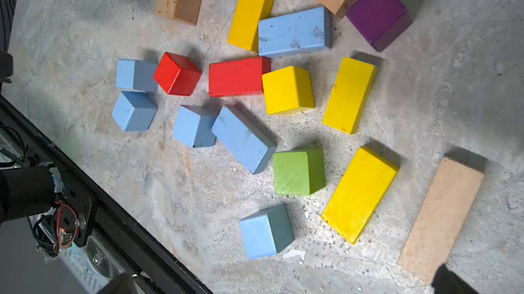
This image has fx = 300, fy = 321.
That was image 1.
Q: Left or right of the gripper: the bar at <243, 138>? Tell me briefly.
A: left
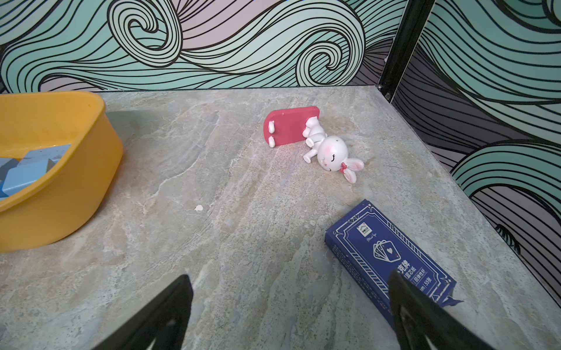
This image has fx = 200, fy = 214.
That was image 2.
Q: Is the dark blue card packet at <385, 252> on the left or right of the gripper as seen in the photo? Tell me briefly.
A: Confirmed: right.
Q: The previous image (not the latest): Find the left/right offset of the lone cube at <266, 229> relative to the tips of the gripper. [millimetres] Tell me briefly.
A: Looks like 10 mm left.
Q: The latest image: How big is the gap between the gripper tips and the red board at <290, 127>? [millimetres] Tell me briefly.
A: Looks like 207 mm.
